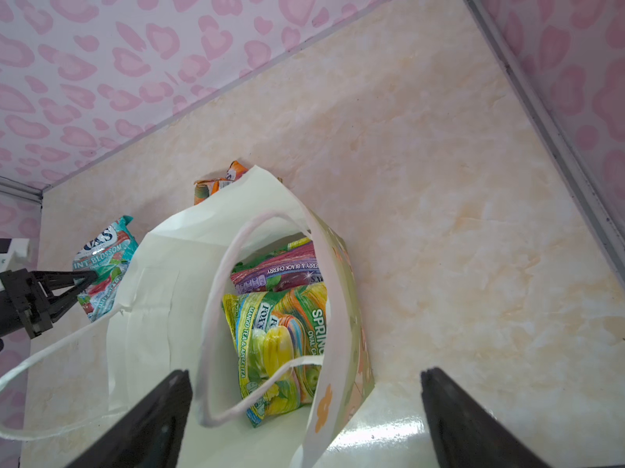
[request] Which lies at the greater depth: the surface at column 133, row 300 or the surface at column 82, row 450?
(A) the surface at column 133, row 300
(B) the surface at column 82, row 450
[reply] (B) the surface at column 82, row 450
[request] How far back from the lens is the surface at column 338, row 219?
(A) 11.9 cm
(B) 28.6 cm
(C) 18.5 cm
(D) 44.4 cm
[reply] (D) 44.4 cm
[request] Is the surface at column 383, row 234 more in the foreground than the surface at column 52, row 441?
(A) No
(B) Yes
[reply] (B) Yes
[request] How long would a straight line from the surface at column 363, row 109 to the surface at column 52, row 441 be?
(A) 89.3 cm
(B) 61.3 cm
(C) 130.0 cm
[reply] (A) 89.3 cm
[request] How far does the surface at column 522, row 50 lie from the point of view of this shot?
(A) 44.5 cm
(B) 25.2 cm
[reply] (A) 44.5 cm
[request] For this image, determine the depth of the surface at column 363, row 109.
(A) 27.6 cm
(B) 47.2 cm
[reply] (B) 47.2 cm
